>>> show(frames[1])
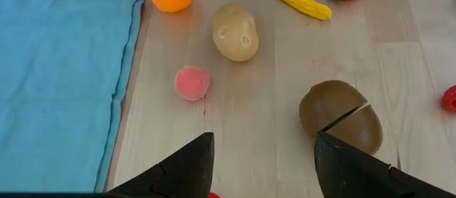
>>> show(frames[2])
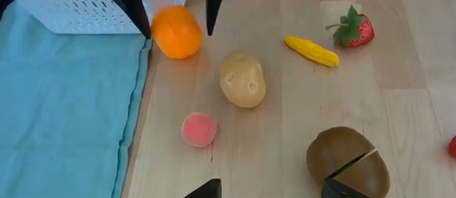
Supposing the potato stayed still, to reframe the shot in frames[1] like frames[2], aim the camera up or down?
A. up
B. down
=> A
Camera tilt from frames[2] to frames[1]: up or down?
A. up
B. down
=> B
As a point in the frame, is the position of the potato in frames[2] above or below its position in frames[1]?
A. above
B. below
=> B
